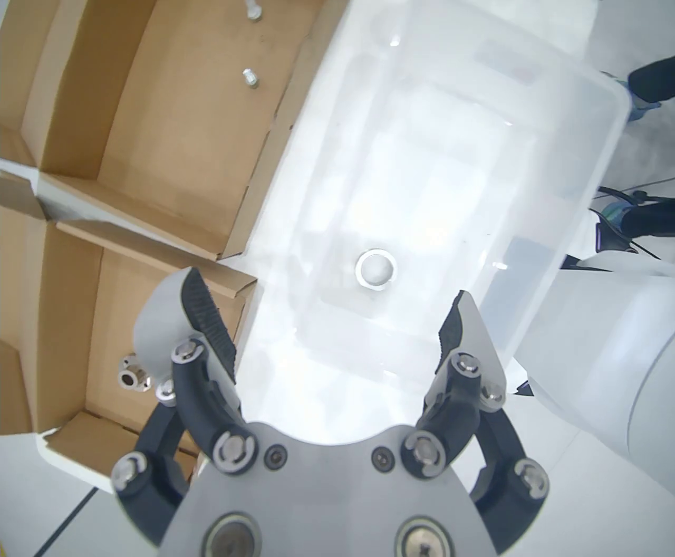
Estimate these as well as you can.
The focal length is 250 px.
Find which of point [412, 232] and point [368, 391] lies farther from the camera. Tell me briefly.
point [368, 391]

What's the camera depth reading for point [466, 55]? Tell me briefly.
Looks like 253 millimeters.

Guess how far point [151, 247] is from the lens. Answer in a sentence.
It's about 272 millimeters away.

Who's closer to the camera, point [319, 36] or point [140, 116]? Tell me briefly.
Going with point [319, 36].

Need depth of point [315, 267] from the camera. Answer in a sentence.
The camera is 309 millimeters from point [315, 267].

